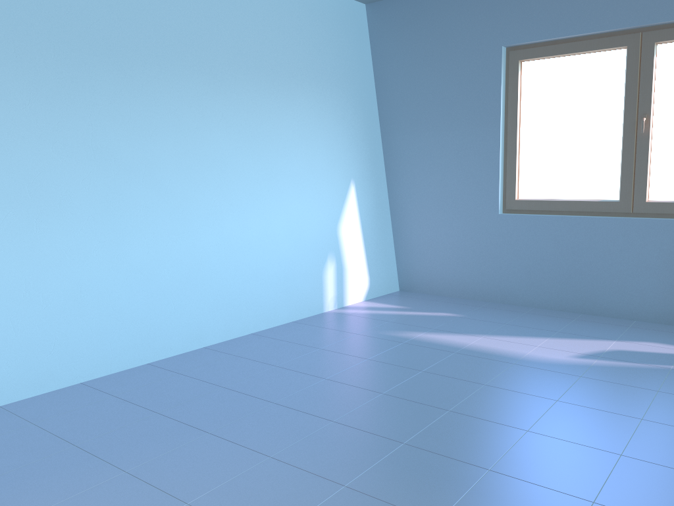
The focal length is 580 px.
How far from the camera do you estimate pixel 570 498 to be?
1.90 metres

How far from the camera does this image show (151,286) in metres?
3.31

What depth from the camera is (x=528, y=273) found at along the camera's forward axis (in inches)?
177

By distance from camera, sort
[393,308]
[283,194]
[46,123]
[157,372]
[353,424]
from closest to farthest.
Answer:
[353,424] < [46,123] < [157,372] < [283,194] < [393,308]

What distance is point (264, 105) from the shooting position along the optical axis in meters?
4.02

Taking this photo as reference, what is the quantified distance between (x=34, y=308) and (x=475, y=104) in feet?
11.2

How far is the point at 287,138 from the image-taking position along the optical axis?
418 centimetres

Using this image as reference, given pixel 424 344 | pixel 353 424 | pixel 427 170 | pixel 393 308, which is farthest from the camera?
pixel 427 170

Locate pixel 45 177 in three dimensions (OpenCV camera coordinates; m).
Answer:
(-1.41, -0.37, 2.83)

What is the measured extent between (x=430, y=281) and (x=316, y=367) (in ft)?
6.78

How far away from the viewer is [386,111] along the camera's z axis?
5078mm

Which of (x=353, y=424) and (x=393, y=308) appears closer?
(x=353, y=424)

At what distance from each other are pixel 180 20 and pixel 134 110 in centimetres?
69

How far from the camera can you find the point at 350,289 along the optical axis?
4.69 meters

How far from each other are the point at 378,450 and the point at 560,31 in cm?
332

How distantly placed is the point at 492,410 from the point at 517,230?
86.8 inches

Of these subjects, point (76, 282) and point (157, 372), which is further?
point (157, 372)

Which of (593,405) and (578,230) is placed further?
(578,230)

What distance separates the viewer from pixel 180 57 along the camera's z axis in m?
3.48

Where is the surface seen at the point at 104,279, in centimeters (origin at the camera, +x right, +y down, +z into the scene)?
(-123, 14, 310)

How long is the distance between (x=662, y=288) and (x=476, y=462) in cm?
251

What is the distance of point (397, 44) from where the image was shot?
4.93 m

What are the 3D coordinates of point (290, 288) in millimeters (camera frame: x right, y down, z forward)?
(-332, 256, 4170)
